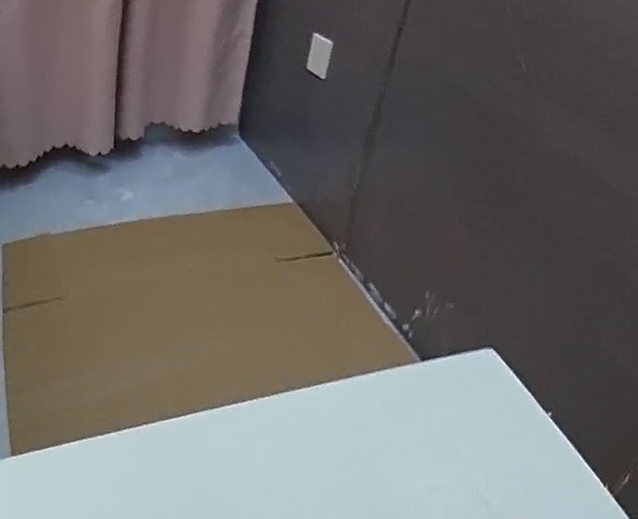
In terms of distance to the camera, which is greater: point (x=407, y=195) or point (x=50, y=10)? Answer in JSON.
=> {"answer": "point (x=50, y=10)"}
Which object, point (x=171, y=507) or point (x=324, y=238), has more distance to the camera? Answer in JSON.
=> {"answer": "point (x=324, y=238)"}
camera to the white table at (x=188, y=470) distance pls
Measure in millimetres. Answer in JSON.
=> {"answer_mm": 249}
